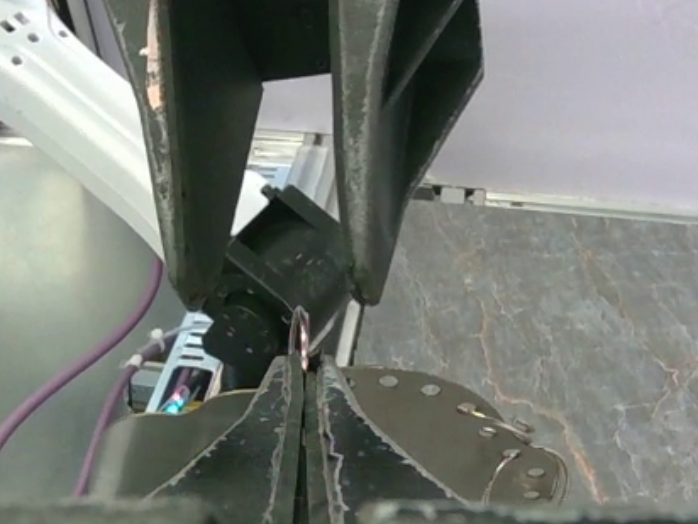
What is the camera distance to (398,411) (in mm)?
154

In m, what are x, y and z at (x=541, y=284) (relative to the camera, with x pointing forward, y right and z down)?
(0.572, 0.147, 0.017)

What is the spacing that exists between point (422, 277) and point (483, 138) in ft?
0.615

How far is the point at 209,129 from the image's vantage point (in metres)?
0.160

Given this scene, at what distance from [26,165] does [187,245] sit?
617 mm

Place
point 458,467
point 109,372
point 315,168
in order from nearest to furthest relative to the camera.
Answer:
point 458,467 < point 109,372 < point 315,168

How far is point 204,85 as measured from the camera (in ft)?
0.523

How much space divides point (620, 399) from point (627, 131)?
0.282m

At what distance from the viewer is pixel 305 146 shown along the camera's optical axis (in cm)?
70.9

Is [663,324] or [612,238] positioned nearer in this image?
[663,324]

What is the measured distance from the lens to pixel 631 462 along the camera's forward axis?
45.6 cm

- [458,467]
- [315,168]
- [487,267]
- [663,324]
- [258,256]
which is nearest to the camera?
[458,467]

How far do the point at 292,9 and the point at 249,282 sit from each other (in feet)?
0.673

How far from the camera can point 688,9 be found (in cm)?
59.1

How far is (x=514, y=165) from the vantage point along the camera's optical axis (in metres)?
0.709

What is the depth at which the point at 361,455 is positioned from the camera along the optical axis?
0.091m

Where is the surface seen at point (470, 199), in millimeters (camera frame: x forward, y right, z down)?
(669, 108, -56)

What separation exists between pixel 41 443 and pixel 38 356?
0.078m

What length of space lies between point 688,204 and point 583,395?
1.004 feet

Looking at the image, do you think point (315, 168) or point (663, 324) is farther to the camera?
point (315, 168)

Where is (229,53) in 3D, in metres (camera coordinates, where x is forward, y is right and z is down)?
(0.180, -0.029, -0.051)

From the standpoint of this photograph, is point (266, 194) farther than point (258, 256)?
Yes

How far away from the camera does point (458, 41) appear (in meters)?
0.182
